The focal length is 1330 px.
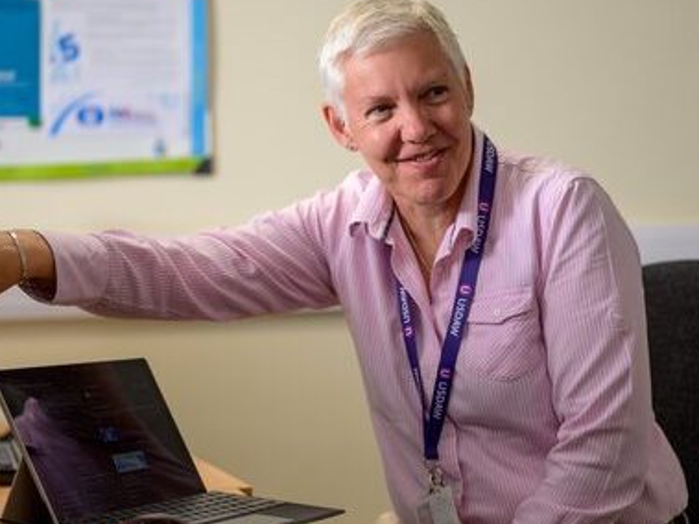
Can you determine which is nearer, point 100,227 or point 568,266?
point 568,266

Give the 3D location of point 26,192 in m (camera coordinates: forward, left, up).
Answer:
(2.62, 0.63, 0.14)

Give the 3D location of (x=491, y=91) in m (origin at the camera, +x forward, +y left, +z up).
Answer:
(2.78, -0.30, 0.36)

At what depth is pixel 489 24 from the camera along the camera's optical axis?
9.10 ft

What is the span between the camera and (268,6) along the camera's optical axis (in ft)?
8.83

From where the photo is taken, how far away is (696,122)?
2.88 m

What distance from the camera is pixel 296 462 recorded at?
8.98ft

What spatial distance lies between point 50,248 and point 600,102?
4.62ft

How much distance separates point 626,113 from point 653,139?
0.09 metres

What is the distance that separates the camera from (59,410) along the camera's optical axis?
177 centimetres

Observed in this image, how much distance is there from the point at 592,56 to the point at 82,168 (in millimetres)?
1094

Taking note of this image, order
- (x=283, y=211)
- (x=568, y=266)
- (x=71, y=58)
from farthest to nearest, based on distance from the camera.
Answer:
(x=71, y=58) → (x=283, y=211) → (x=568, y=266)

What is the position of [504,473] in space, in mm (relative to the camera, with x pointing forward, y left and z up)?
(1845, -215, -293)

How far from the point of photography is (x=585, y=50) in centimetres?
282

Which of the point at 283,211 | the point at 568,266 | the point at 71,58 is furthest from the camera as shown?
the point at 71,58

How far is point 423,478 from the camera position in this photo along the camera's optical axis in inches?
75.4

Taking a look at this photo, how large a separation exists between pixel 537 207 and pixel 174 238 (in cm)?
58

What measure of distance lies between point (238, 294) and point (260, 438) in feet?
2.27

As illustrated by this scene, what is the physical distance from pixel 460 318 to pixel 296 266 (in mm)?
353

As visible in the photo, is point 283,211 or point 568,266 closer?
point 568,266

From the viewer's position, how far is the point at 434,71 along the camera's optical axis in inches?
76.0

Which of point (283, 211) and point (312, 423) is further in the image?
point (312, 423)

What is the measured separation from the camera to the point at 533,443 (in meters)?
1.85
